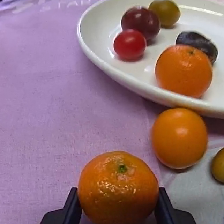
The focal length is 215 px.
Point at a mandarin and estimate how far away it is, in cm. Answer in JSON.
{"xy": [118, 189], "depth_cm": 10.0}
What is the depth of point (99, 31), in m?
0.217
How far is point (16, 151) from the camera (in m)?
0.154
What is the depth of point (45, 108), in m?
0.177
